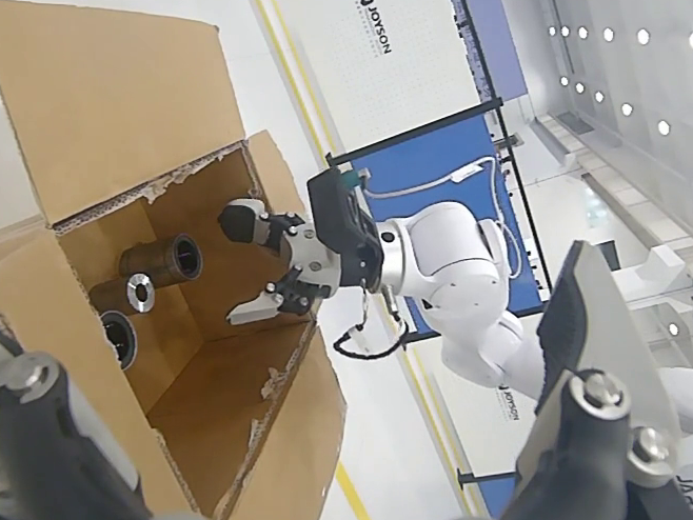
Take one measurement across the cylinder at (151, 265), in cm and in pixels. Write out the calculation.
Real size: about 8.4 cm
Edge pixels: (121, 274), (200, 253)
Size in pixels = sqrt((200 - 121)^2 + (274 - 253)^2) = 82 px
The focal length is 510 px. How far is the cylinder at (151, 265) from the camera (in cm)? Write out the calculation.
Depth = focal length * real size / size in pixels = 510 * 8.4 / 82 = 52.2 cm
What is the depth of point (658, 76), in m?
6.805
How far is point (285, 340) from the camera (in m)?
0.569
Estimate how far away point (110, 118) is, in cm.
32.0
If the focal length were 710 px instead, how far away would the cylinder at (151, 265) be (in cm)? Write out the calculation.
Depth = focal length * real size / size in pixels = 710 * 8.4 / 82 = 72.7 cm
